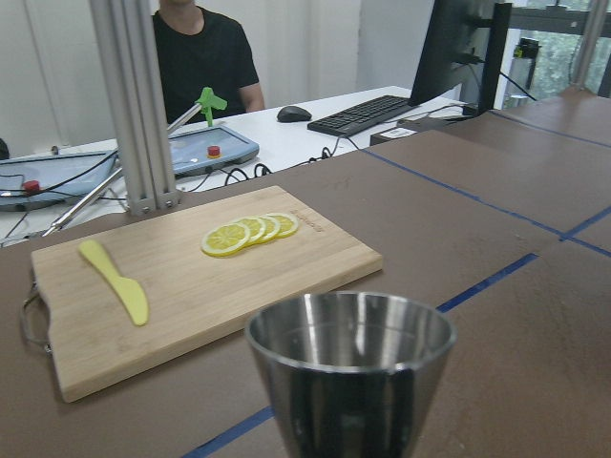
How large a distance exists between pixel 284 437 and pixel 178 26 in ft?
5.329

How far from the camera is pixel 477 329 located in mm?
418

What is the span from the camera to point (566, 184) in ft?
2.299

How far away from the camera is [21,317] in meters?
0.437

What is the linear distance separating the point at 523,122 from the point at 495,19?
265 mm

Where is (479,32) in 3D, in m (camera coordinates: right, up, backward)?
(0.440, 0.503, -1.122)

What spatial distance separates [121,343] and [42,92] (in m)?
2.197

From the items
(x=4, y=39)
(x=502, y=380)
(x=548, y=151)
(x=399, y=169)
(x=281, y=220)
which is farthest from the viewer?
(x=4, y=39)

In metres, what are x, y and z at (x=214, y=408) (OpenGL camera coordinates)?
(-0.071, -0.138, -0.345)

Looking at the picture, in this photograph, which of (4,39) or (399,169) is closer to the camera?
(399,169)

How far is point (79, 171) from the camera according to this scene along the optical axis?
955mm

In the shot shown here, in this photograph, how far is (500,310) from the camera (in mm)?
441

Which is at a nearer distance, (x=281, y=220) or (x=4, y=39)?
(x=281, y=220)

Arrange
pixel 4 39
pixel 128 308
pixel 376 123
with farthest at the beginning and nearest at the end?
pixel 4 39 > pixel 376 123 > pixel 128 308

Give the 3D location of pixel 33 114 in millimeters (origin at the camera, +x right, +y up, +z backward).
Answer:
(-1313, 568, -2135)

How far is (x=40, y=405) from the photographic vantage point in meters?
0.348

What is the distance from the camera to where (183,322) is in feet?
1.331

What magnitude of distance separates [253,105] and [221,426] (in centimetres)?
150.5

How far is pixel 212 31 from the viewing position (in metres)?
1.541

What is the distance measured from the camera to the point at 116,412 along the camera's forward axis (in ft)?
1.125

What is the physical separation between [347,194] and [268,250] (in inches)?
8.52

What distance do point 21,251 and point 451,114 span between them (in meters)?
1.235

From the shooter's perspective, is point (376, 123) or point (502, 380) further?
point (376, 123)
